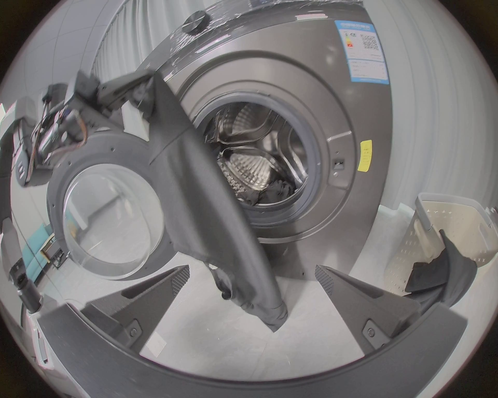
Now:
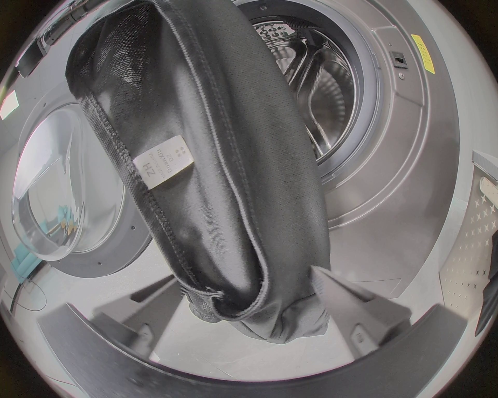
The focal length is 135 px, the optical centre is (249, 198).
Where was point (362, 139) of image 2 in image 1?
[302, 205]
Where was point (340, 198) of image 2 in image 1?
[291, 229]
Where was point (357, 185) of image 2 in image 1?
[300, 224]
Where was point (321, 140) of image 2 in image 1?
[296, 166]
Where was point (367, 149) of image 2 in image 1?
[305, 209]
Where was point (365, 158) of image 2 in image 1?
[304, 213]
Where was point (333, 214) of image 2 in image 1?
[288, 235]
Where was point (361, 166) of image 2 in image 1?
[302, 217]
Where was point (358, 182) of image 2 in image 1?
[300, 223]
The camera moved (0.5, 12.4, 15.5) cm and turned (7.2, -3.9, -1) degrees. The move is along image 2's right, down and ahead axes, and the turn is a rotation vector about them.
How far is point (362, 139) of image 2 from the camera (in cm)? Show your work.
Match in image 1: (302, 205)
Lens distortion: too large to triangulate
Depth by eye ≈ 12.2 cm
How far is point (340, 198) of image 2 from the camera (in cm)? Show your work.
Match in image 1: (291, 229)
Lens distortion: too large to triangulate
Depth by eye ≈ 16.3 cm
